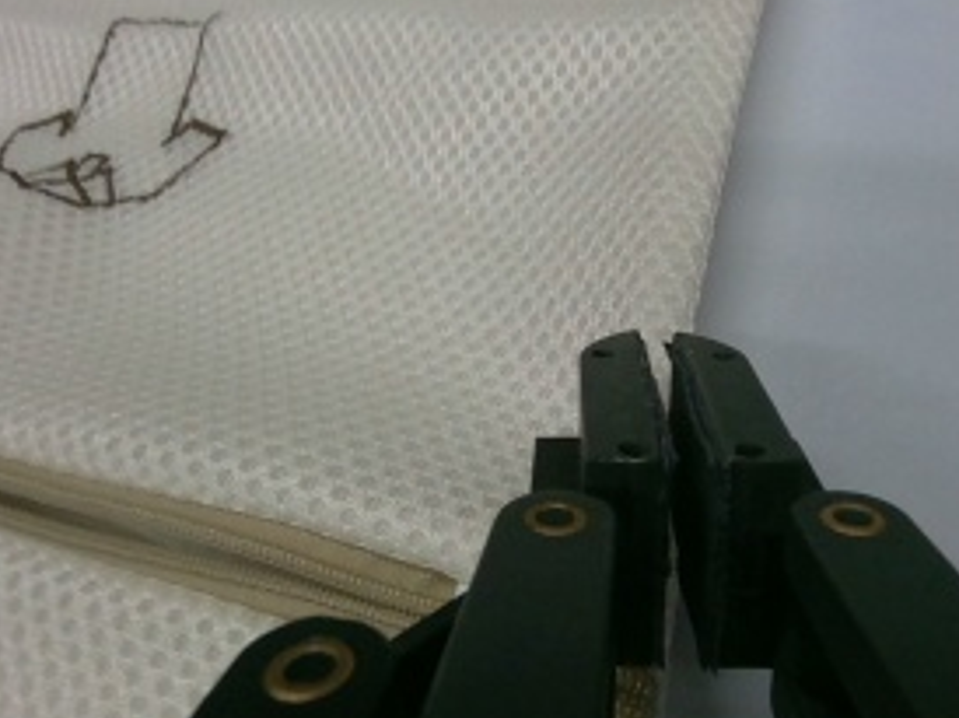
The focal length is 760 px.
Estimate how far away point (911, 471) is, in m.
0.118
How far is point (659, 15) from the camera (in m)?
0.172
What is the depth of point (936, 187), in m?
0.142
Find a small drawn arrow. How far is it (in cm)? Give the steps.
Location: (110, 141)
Edge pixels: (59, 198), (205, 42)
Size in the image = sqrt((205 - 59)^2 + (198 - 42)^2) = 214 px
Actual size: about 5.4 cm
Depth = focal length * actual size / size in the image = 760 * 5.4 / 214 = 19.2 cm
